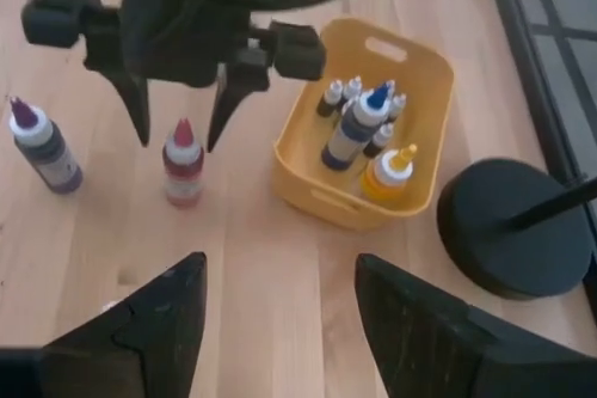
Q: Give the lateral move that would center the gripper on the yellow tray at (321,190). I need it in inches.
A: I'd say 2 in right.
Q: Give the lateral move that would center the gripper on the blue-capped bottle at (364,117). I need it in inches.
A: I'd say 4 in right.
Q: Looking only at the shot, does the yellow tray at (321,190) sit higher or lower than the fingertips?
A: In the shot, the yellow tray at (321,190) appears higher than the fingertips.
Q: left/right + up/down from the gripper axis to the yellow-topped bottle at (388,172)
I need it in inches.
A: Move the gripper 4 in right and 1 in down.
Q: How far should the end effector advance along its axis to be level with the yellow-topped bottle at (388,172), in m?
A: About 0.21 m along the axis.
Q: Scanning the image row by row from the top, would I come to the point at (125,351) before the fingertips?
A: No.
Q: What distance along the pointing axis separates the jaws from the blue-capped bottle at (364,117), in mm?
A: Approx. 251 mm.
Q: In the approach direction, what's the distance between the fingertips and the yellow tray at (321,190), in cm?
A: 22 cm.
